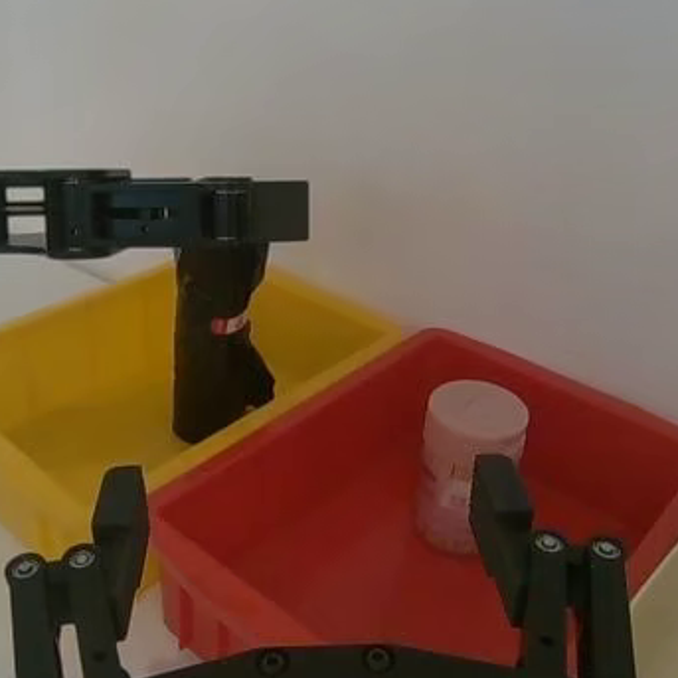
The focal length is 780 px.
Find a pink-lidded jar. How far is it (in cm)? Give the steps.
Position in the image: (475, 416)
Opposite edges: (458, 551), (482, 381)
Span in pixels = sqrt((482 - 458)**2 + (551 - 381)**2) = 172 px
Real span ~ 9.0 cm
Depth = focal length * real span / span in pixels = 780 * 9.0 / 172 = 40.8 cm
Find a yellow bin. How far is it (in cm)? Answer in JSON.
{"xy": [44, 400], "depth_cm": 49.6}
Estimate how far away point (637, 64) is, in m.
0.373
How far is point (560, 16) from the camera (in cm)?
38.8
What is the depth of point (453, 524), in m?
0.398
